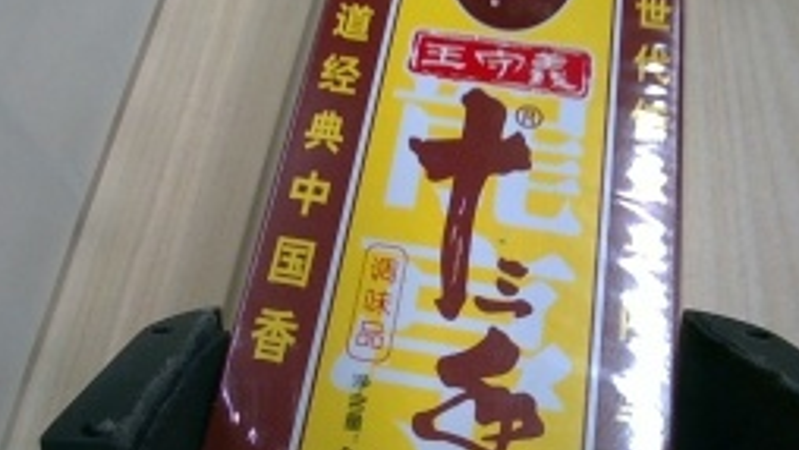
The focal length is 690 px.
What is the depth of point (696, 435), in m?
0.086
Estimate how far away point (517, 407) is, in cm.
8.7
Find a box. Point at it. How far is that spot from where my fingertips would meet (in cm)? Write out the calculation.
Where the fingertips would meet: at (448, 357), depth: about 11.4 cm
Box: at (441, 394), depth: about 8.8 cm
Forward = object depth - fingertip depth = 8.8 - 11.4 = -2.6 cm
Right of the fingertips: about -0.3 cm
Down from the fingertips: about 0.3 cm
Distance = sqrt(forward^2 + right^2 + down^2) = sqrt((-2.6)^2 + (-0.3)^2 + 0.3^2) = 2.6 cm
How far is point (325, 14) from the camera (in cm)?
10.5
